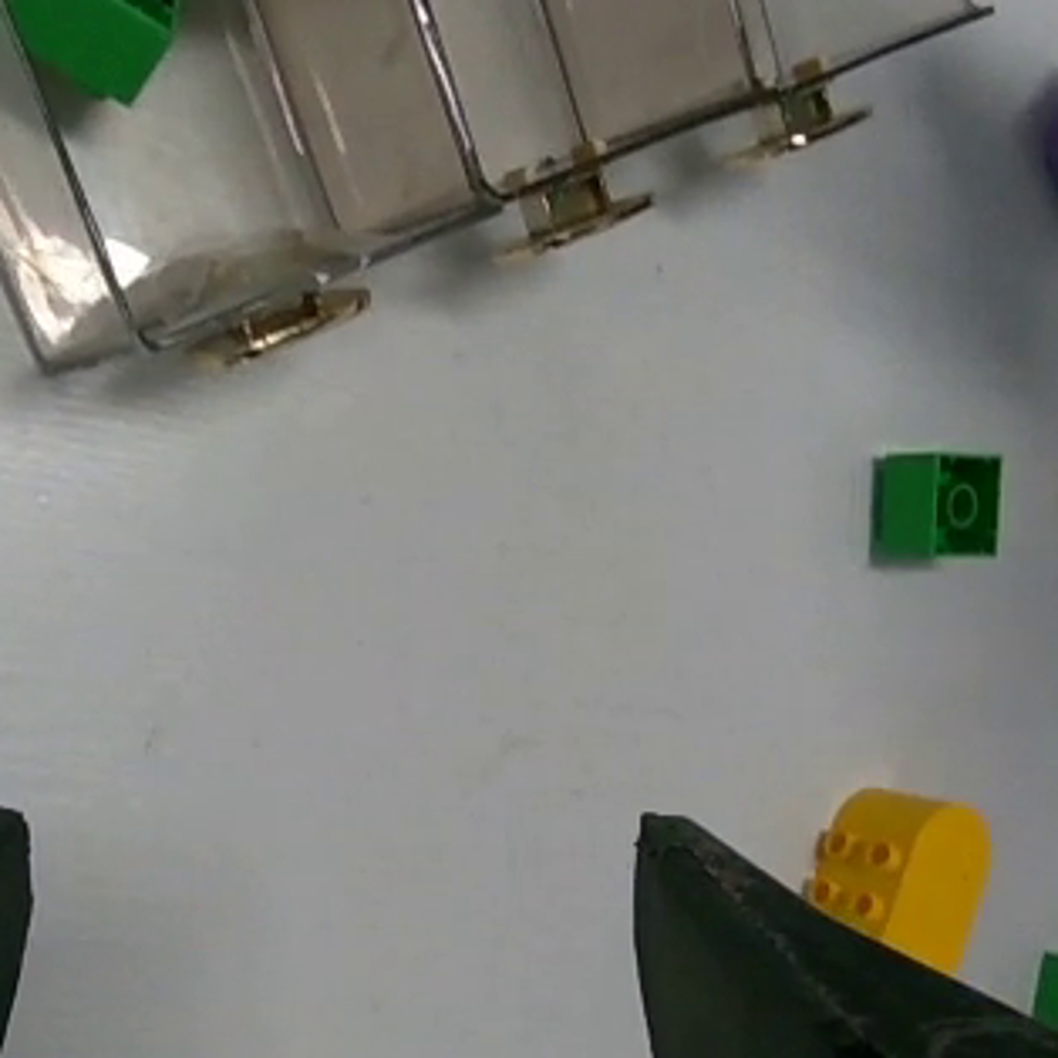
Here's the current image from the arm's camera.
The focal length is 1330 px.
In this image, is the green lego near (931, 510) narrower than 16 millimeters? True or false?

False

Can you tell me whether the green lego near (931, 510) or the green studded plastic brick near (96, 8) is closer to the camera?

green studded plastic brick

